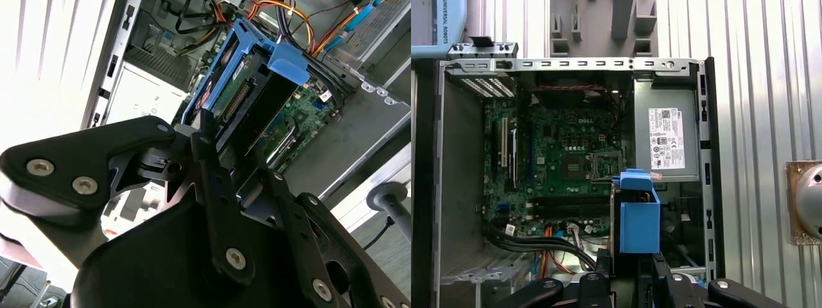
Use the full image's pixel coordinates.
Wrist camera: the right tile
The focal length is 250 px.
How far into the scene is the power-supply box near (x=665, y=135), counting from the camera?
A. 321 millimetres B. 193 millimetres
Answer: A
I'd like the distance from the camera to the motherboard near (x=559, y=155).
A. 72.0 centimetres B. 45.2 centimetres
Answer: B
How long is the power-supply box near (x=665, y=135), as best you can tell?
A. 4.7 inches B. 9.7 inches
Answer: A
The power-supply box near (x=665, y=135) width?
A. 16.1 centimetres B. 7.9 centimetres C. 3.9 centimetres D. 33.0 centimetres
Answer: B
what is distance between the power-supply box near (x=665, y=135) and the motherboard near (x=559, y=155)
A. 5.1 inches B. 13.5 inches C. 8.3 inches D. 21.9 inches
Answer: C
